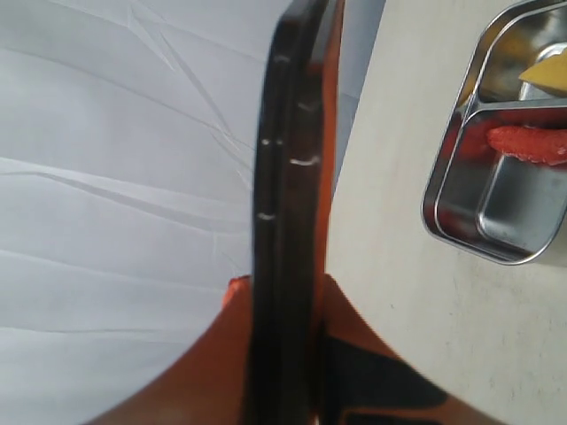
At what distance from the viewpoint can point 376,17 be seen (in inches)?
31.29

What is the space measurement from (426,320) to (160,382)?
439 millimetres

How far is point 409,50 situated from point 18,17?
1.759 feet

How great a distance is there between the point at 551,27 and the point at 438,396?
1.360ft

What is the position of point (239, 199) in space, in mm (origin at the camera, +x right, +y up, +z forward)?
(-72, -12, 726)

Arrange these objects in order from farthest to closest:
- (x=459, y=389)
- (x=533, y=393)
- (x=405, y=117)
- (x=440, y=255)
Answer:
(x=405, y=117)
(x=440, y=255)
(x=459, y=389)
(x=533, y=393)

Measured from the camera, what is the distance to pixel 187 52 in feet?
2.211

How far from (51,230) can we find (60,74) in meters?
0.216

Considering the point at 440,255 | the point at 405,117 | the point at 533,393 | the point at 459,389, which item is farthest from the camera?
the point at 405,117

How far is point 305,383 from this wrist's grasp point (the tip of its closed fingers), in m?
0.036

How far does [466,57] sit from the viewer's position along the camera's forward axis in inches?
20.47

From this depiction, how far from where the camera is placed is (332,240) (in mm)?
699

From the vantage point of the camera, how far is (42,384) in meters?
0.626

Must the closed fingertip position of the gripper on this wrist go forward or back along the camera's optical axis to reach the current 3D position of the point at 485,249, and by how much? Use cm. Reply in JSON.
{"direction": "forward", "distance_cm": 23.6}

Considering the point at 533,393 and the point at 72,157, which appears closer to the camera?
the point at 533,393

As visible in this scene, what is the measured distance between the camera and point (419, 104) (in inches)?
22.87

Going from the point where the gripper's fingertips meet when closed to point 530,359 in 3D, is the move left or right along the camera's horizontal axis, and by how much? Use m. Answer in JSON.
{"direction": "right", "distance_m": 0.193}

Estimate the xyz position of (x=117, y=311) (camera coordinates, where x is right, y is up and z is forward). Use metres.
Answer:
(-0.247, -0.178, 0.657)

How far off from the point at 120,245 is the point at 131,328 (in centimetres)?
12.8

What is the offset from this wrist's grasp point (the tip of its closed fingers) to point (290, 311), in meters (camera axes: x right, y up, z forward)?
(0.000, 0.010, -0.038)

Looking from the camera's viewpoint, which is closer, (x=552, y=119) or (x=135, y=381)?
(x=552, y=119)

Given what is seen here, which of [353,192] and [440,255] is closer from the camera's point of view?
[440,255]

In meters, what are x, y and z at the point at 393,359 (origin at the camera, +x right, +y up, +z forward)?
(0.019, -0.029, 0.077)

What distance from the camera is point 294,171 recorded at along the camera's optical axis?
0.079 m

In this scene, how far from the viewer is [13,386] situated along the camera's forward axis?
0.613m

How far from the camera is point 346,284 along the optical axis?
624mm
